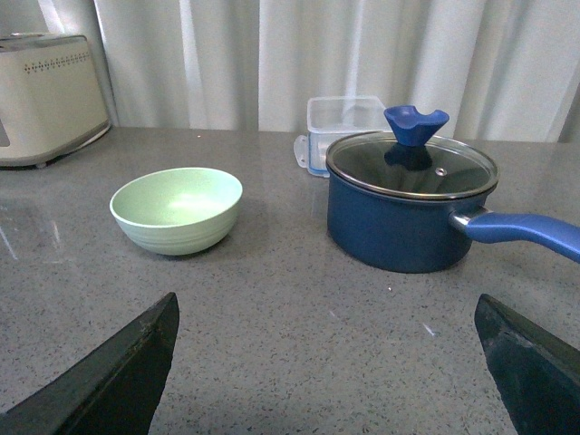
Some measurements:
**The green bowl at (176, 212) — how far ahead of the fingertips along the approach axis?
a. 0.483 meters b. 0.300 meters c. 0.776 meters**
b

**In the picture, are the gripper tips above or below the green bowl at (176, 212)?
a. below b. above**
a

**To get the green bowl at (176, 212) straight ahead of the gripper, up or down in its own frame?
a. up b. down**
b

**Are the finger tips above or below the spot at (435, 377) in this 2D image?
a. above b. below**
a

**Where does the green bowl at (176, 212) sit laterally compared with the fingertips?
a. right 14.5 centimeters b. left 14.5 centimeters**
b

